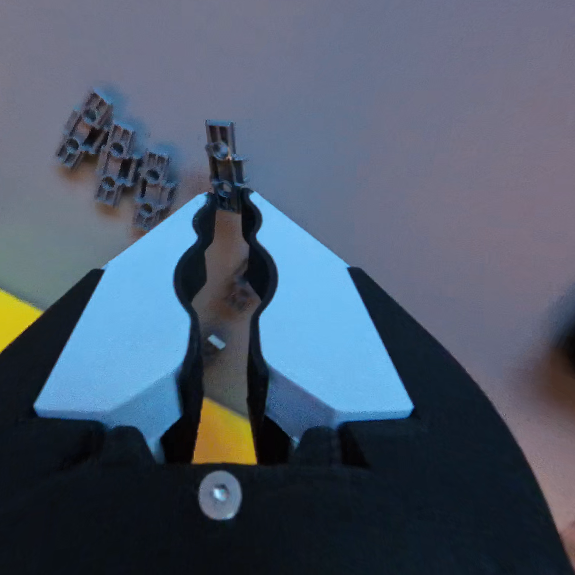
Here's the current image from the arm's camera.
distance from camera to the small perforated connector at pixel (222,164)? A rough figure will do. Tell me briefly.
Approximately 12 centimeters.
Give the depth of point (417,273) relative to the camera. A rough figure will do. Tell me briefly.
17 centimeters, roughly.
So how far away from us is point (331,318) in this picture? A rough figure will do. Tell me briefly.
Maybe 9 centimeters.
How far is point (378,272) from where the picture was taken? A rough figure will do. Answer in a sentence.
The camera is 17 centimeters from point (378,272).
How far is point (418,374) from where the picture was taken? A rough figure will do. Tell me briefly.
Maybe 8 centimeters.
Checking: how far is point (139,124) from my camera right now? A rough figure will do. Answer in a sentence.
It's about 15 centimeters away.
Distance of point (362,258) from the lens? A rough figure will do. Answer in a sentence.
I'd say 17 centimeters.
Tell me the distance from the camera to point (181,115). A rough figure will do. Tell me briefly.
Roughly 14 centimeters.
